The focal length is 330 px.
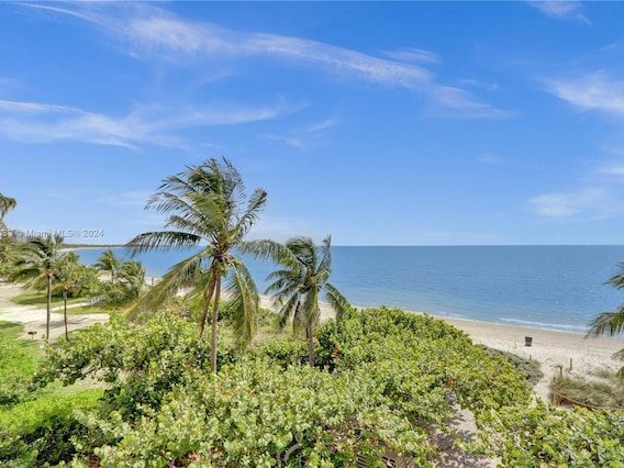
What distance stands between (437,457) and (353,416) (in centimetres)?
344

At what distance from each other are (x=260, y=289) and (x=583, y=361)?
58870 millimetres

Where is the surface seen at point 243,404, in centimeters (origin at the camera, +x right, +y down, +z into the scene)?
(-141, 352, 686)

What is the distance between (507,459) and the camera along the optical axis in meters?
5.98

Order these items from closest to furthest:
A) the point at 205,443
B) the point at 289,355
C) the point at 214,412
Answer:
the point at 205,443 < the point at 214,412 < the point at 289,355

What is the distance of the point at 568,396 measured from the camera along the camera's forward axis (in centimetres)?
1650

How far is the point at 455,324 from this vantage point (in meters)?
35.5

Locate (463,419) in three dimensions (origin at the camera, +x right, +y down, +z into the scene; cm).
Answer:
(521, 639, 1146)

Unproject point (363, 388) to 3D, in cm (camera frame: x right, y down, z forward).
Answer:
(129, 390, 840)

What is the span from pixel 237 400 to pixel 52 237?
906 inches

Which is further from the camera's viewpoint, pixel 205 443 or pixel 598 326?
pixel 598 326

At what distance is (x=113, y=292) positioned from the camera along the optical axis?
2387cm

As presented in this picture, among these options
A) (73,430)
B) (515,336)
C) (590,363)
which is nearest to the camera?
(73,430)

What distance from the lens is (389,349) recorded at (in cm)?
1234

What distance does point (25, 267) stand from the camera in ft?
76.0

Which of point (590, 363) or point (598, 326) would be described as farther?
point (590, 363)

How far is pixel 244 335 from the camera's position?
34.2 feet

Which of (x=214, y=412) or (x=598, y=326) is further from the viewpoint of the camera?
(x=598, y=326)

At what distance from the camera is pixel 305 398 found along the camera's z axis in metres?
7.27

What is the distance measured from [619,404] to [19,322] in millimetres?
40538

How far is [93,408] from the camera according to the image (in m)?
10.3

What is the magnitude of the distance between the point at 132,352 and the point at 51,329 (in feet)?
74.2

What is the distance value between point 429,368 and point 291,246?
7.32 m
